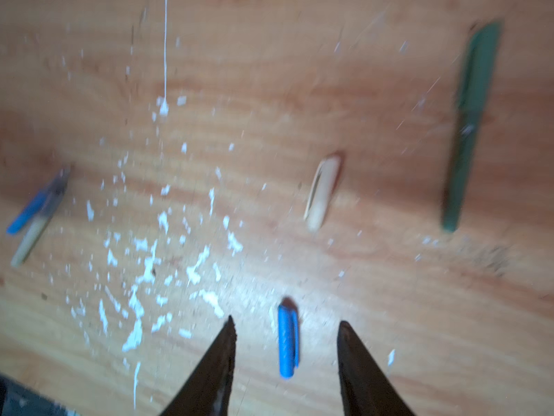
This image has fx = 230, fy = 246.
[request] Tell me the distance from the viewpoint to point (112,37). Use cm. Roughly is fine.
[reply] The depth is 25 cm.
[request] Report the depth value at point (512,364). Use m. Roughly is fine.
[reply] 0.17 m from the camera.
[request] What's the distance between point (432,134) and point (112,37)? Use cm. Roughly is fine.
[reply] approx 32 cm
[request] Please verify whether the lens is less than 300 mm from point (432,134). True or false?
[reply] true
